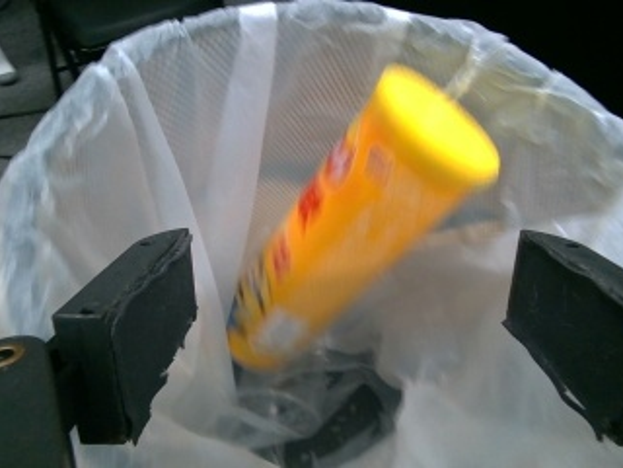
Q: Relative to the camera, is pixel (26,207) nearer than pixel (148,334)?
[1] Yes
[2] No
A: [2]
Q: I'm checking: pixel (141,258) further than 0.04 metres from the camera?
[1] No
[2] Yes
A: [2]
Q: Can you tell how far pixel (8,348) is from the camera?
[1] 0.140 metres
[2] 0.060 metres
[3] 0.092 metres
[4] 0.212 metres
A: [2]
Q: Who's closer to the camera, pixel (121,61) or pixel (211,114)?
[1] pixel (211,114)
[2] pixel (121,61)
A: [2]
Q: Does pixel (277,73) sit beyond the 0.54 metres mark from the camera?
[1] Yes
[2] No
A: [2]
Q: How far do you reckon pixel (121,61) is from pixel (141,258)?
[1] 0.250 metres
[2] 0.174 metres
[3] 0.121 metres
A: [3]
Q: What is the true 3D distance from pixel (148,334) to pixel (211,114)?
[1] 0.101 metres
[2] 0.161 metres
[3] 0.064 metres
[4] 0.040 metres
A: [2]
